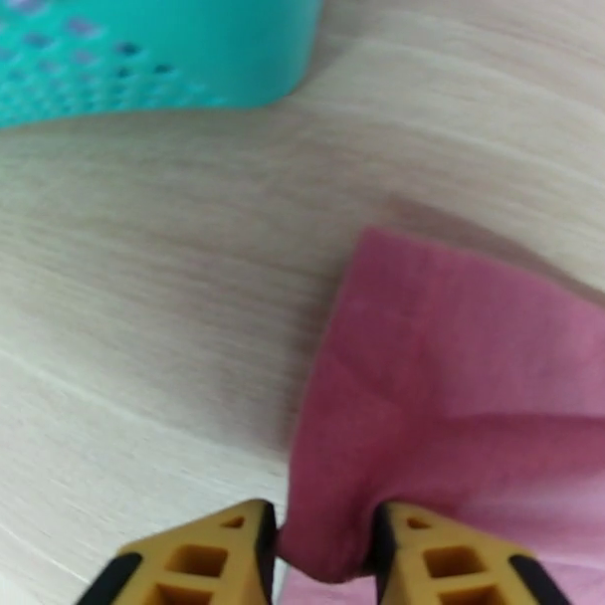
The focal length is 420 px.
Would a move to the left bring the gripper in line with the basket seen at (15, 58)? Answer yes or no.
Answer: yes
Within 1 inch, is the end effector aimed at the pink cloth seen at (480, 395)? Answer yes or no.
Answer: no
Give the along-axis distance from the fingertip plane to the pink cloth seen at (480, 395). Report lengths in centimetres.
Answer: 2.3
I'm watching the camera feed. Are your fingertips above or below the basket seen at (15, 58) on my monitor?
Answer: below
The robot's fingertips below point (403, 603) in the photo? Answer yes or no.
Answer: no
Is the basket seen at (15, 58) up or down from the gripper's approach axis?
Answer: up
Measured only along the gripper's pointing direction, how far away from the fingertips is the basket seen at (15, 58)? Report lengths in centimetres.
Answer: 0.7
